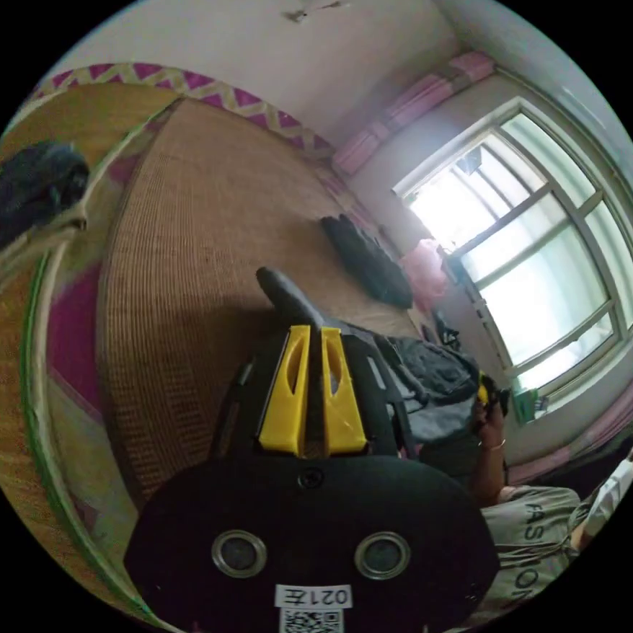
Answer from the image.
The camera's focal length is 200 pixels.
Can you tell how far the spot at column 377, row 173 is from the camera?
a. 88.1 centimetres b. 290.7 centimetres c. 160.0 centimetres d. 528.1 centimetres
c
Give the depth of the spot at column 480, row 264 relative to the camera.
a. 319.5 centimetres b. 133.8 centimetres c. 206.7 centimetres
b
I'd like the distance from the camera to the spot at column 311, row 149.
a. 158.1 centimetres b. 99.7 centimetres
a
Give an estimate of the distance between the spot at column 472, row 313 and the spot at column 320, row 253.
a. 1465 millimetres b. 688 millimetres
a
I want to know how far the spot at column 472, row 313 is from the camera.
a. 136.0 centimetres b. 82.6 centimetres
a
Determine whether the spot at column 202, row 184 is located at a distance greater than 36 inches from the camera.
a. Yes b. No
b
